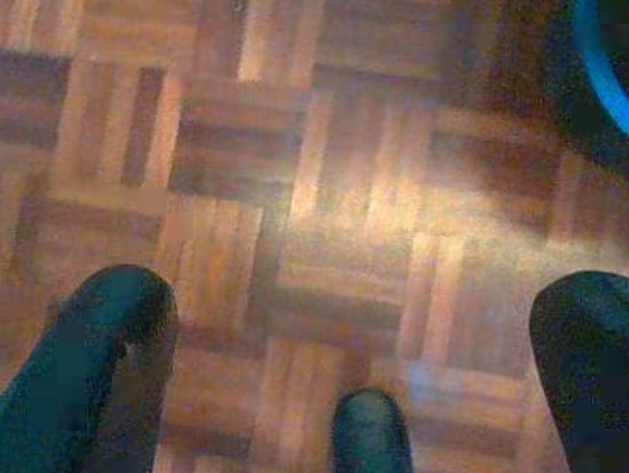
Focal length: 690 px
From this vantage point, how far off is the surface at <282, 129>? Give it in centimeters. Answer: 66.5 cm
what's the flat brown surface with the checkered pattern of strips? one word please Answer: floor
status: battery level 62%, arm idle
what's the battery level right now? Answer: 62%
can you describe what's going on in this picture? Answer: the camera is looking down at wooden parquet with a bright patch of light across the middle. dark, rounded finger-like shapes poke in from the bottom, and a dark object with a blue curved edge sits in the top right corner. the image is quite blurry and grainy.
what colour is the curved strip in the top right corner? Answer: bright blue
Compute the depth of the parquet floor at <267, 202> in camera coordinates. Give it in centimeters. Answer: 65.8 cm
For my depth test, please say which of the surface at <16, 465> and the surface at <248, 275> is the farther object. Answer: The surface at <248, 275>
